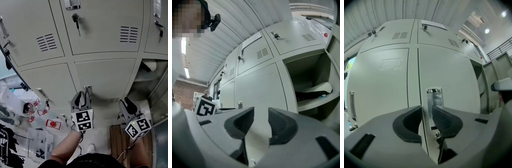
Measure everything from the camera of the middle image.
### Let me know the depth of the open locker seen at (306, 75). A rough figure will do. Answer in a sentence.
The range from the camera to the open locker seen at (306, 75) is 37 cm.

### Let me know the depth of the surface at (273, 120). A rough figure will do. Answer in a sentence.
The range from the camera to the surface at (273, 120) is 8 cm.

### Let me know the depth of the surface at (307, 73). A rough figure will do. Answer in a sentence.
The range from the camera to the surface at (307, 73) is 36 cm.

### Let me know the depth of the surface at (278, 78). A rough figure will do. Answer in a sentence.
The range from the camera to the surface at (278, 78) is 18 cm.

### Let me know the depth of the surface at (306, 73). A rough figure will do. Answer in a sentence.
The range from the camera to the surface at (306, 73) is 36 cm.

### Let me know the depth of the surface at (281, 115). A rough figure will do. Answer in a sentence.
The range from the camera to the surface at (281, 115) is 6 cm.

